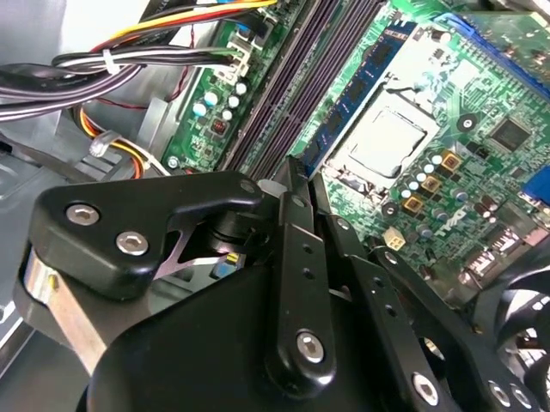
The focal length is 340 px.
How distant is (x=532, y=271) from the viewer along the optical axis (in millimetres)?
200

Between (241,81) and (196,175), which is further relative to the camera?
(241,81)

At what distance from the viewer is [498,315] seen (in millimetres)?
205

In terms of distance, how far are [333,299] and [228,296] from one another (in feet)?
0.103

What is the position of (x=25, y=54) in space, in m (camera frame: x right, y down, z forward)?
(-0.155, -0.093, 0.210)

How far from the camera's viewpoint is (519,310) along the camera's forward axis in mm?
198

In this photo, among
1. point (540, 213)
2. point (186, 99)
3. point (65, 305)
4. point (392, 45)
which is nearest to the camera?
point (65, 305)

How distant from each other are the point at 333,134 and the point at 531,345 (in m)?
0.162

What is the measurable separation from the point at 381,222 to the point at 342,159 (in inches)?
2.51

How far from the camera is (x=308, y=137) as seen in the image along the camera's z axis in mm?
218

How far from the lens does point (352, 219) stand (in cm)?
24.9

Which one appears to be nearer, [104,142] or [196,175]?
[196,175]

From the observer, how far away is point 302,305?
7.2 centimetres

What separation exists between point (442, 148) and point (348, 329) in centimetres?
17.9

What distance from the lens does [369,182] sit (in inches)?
9.02

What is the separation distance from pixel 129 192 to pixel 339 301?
0.201 ft

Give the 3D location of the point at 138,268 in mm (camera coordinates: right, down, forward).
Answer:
(-27, 13, 67)

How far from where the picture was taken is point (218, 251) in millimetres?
109

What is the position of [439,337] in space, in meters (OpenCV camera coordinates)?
(0.047, 0.038, 0.096)

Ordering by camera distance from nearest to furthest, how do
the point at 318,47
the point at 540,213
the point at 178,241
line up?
the point at 178,241 < the point at 318,47 < the point at 540,213

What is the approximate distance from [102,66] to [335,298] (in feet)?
0.437

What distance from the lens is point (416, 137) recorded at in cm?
21.2

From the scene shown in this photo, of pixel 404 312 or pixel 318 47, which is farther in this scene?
pixel 318 47
